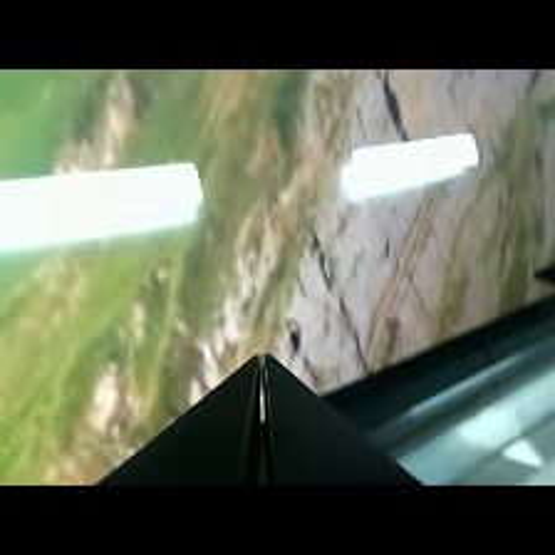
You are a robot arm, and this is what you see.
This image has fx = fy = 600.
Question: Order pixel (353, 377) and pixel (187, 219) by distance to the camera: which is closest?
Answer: pixel (187, 219)

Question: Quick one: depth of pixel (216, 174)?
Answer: about 432 millimeters

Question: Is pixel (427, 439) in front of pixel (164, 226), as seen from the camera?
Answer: nope

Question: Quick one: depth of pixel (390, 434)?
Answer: about 495 millimeters

